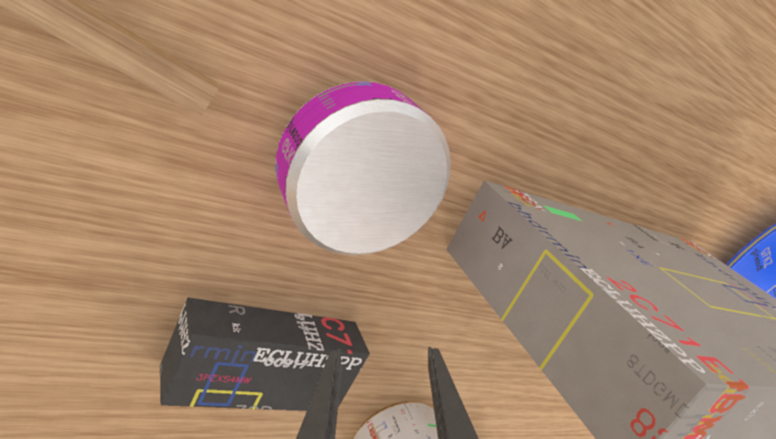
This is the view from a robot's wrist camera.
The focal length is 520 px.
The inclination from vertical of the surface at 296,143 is 2 deg.
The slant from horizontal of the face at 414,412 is 90 deg.
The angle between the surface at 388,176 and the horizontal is 0 deg.
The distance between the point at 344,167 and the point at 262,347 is 115 mm.
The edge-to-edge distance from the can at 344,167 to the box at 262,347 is 64 mm.
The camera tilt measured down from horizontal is 51 deg.
